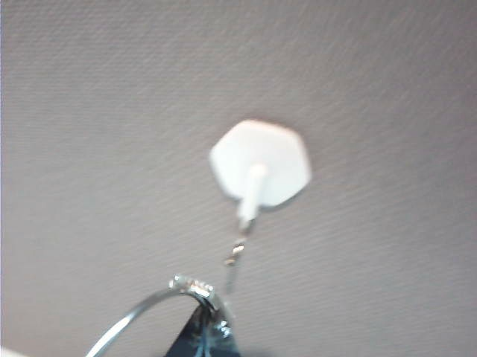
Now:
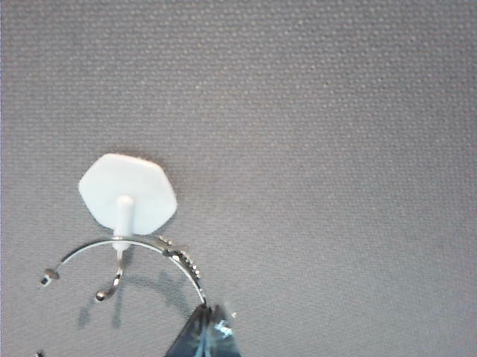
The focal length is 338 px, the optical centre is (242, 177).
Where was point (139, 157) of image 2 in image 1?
[277, 124]
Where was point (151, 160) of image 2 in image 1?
[290, 128]
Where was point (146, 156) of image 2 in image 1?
[285, 123]
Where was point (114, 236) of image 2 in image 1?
[240, 206]
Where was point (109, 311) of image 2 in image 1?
[226, 276]
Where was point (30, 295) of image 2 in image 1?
[151, 255]
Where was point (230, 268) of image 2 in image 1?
[356, 247]
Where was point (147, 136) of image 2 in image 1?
[289, 101]
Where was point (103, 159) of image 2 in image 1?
[238, 127]
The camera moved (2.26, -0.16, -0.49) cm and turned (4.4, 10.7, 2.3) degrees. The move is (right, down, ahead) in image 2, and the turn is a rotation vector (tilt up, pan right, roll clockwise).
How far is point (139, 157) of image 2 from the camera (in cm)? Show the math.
Match in image 1: (277, 124)
Lens distortion: small
With the camera's turn undone = (277, 124) rotated by (-4.4, -10.7, -2.3) degrees = (212, 150)
Disparity in x = 212 − 139 = 73 px
Pixels from centre = 212 − 242 = -30 px
Depth = (focal length × move right − pixels from centre × move ahead) ÷ disparity = (338 × 2.26 − (-30) × (-0.49)) ÷ 73 = (763.88 − 14.7) ÷ 73 = 749.18 ÷ 73 = 10.3 cm
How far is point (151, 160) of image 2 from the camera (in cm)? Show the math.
Match in image 1: (290, 128)
Lens distortion: small
With the camera's turn undone = (290, 128) rotated by (-4.4, -10.7, -2.3) degrees = (225, 154)
Disparity in x = 225 − 151 = 74 px
Pixels from centre = 225 − 242 = -17 px
Depth = (focal length × move right − pixels from centre × move ahead) ÷ disparity = (338 × 2.26 − (-17) × (-0.49)) ÷ 74 = (763.88 − 8.33) ÷ 74 = 755.55 ÷ 74 = 10.2 cm
